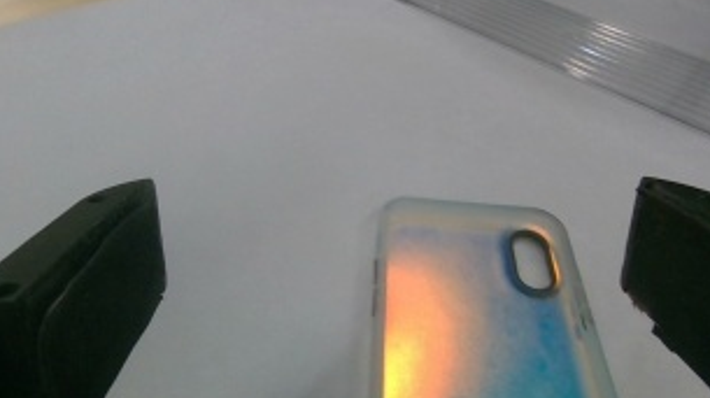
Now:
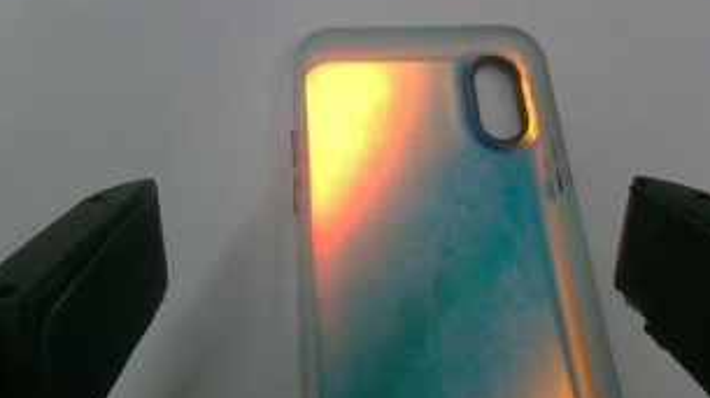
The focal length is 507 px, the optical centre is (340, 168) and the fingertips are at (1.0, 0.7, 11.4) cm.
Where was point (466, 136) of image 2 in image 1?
[507, 283]
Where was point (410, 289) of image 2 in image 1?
[460, 388]
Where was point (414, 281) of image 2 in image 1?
[463, 382]
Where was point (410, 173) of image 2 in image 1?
[462, 304]
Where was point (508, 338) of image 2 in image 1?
out of view
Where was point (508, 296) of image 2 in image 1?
out of view
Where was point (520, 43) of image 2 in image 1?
[547, 221]
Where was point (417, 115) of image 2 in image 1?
[469, 264]
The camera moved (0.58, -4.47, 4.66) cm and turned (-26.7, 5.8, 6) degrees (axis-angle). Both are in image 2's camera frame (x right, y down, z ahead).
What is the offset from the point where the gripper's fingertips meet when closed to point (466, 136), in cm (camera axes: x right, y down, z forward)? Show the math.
Match in image 1: (507, 283)
Lens distortion: small
With the camera's turn undone = (507, 283) rotated by (26.7, -5.8, -6) degrees = (451, 27)
Parallax in y = 27 - 136 = -109 px
Pixels from centre = 27 - 168 = -141 px
Depth = (focal length * move down - pixels from centre * move ahead) / parallax = (507 * (-4.47) - (-141) * 4.66) / (-109) = (-2266.29 - (-657.06)) / (-109) = -1609.23 / (-109) = 14.8 cm
Right of the camera = (x - centre x) * depth / focal length = (466 - 340) * 14.8 / 507 = 3.7 cm
Down from the camera = (y - centre y) * depth / focal length = (136 - 168) * 14.8 / 507 = -0.9 cm
Offset = (right, down, depth) - fingertips = (3.7, -0.9, 14.8) - (1.0, 0.7, 11.4) = (2.7, -1.6, 3.4) cm
Is that point where the fingertips would close? no
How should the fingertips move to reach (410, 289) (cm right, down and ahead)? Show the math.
Match in image 1: (460, 388)
Lens distortion: small
With the camera's turn undone = (460, 388) rotated by (26.7, -5.8, -6) degrees = (407, 128)
Parallax in y = 128 - 289 = -161 px
Pixels from centre = 128 - 168 = -40 px
Depth = (focal length * move down - pixels from centre * move ahead) / parallax = (507 * (-4.47) - (-40) * 4.66) / (-161) = (-2266.29 - (-186.4)) / (-161) = -2079.89 / (-161) = 12.9 cm
Right of the camera = (x - centre x) * depth / focal length = (410 - 340) * 12.9 / 507 = 1.8 cm
Down from the camera = (y - centre y) * depth / focal length = (289 - 168) * 12.9 / 507 = 3.1 cm
Offset = (right, down, depth) - fingertips = (1.8, 3.1, 12.9) - (1.0, 0.7, 11.4) = (0.8, 2.4, 1.5) cm
Is that point where the fingertips would close? no
